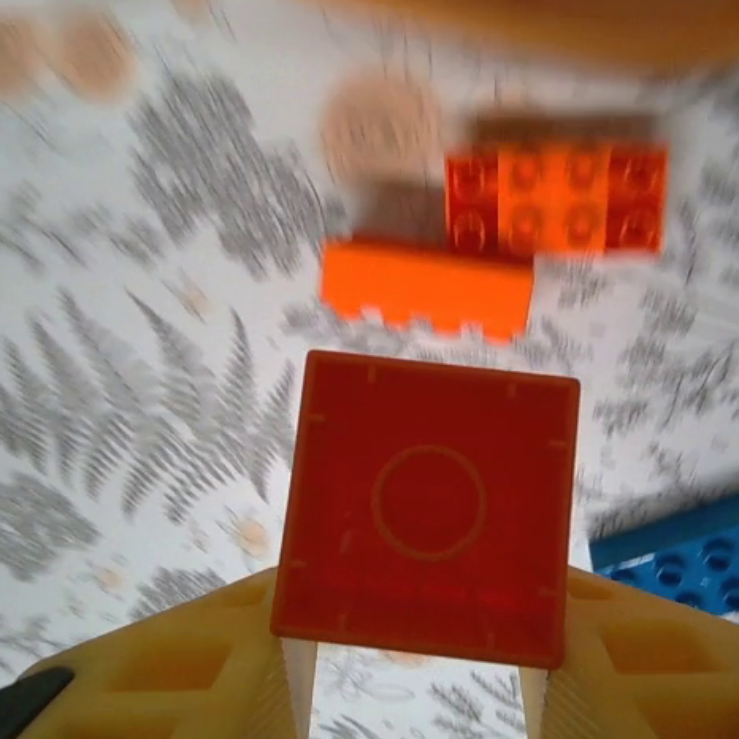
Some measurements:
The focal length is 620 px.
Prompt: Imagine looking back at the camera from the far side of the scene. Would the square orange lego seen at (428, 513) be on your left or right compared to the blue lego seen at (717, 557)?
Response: right

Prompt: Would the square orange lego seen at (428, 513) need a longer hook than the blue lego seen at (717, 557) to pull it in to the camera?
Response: no

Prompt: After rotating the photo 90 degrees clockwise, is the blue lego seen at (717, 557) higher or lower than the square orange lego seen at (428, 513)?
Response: lower

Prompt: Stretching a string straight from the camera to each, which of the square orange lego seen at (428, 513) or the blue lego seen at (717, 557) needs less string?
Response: the square orange lego

